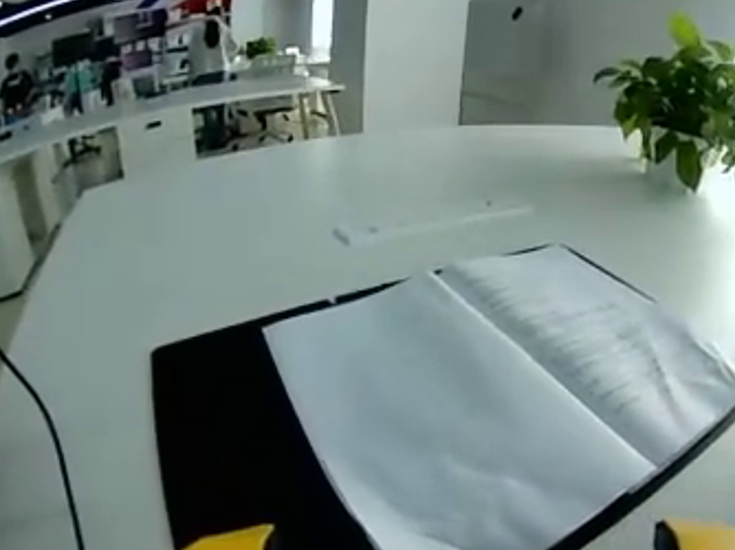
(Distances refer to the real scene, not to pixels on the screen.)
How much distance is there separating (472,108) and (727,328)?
12.075 feet

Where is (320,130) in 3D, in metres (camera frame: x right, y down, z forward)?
(-0.405, -1.135, 3.557)

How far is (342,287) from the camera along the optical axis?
1.588 ft

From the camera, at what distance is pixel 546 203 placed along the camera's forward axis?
696 mm

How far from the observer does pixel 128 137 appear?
2033 millimetres

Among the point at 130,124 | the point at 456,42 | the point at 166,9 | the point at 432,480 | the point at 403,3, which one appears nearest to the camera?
the point at 432,480

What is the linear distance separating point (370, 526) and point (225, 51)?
471.5cm

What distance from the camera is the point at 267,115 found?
4209 mm

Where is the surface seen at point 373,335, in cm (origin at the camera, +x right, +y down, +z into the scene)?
(0.4, 5.2, 40.1)

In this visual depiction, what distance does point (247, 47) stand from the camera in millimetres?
4931

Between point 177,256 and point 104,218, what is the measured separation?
0.968 feet

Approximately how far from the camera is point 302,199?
28.81 inches

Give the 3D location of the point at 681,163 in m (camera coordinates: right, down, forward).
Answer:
(0.586, -0.233, 0.727)

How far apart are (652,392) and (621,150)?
40.47 inches

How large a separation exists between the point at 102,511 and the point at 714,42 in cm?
121.7

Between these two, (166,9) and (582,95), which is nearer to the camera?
(582,95)

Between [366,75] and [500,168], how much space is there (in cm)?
215.2

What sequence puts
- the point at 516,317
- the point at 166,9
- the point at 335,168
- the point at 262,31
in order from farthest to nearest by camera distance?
the point at 262,31
the point at 166,9
the point at 335,168
the point at 516,317

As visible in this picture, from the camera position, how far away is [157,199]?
80.4cm

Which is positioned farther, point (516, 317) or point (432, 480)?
point (516, 317)

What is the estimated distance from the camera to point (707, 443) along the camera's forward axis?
260 millimetres

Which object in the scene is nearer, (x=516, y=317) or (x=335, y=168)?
(x=516, y=317)

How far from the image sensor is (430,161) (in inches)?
35.78
